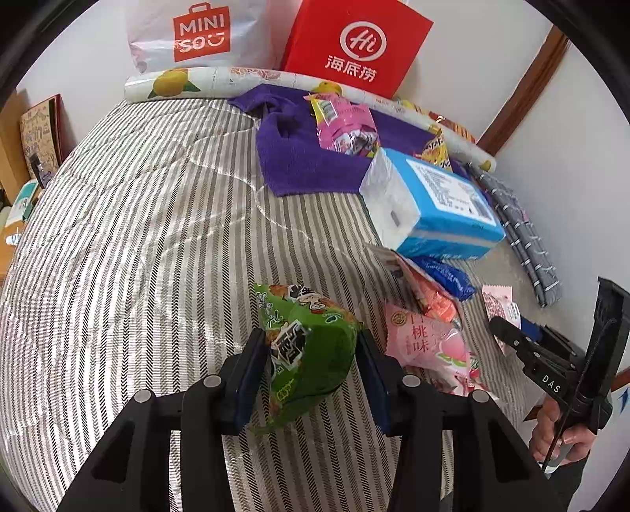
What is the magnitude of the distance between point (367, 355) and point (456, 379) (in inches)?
3.40

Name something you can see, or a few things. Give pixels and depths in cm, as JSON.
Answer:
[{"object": "green packet", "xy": [305, 350], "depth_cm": 8.7}]

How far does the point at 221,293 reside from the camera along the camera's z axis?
14.1cm

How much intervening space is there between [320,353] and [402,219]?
134 millimetres

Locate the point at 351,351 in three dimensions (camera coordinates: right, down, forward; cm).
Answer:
(1.7, 3.2, 9.6)

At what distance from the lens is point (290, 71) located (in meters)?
0.316

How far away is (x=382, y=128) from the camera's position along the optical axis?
0.362 metres

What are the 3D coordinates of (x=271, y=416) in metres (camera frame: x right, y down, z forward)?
(-0.019, 0.069, 0.102)

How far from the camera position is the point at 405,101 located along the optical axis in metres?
0.430

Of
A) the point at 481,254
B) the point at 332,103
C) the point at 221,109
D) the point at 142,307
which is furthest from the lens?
the point at 221,109

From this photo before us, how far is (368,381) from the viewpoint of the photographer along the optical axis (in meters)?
0.088

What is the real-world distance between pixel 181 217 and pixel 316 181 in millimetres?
121

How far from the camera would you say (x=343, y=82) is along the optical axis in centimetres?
34.5

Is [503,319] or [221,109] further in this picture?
[221,109]

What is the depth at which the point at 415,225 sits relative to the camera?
0.166 meters

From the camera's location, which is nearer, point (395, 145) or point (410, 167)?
point (410, 167)

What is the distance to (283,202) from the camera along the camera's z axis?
0.656 ft

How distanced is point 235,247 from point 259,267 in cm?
2.4
